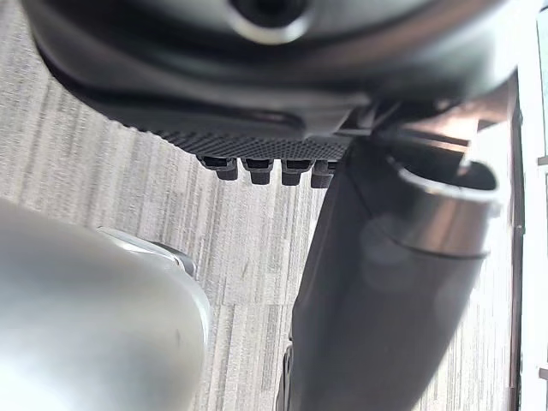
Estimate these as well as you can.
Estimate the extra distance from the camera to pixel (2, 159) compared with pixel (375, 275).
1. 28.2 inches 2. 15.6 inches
2
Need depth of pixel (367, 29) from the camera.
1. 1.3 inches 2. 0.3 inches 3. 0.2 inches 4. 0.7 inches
1
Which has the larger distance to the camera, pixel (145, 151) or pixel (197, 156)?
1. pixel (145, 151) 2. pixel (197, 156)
1
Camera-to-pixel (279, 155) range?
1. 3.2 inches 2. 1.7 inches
1
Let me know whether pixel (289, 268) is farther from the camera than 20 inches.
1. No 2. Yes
2
